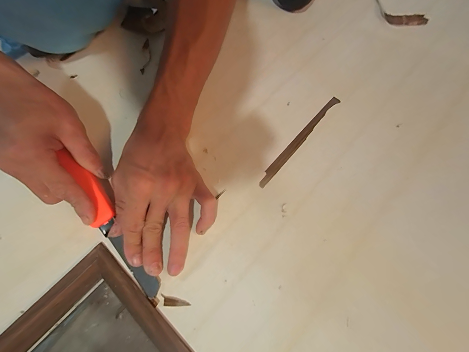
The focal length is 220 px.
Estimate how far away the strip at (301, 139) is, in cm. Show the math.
Edge pixels: (336, 98), (259, 185)
Physical size ≈ 15.0 cm
Apparent size = √((336 − 259)² + (185 − 98)²) = 116 px
Depth = focal length × physical size ÷ apparent size = 220 × 15.0 ÷ 116 = 28.4 cm
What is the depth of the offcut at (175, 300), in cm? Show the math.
Edge pixels: (163, 298), (191, 304)
Physical size ≈ 2.7 cm
Apparent size = √((191 − 163)² + (304 − 298)²) = 29 px
Depth = focal length × physical size ÷ apparent size = 220 × 2.7 ÷ 29 = 20.5 cm
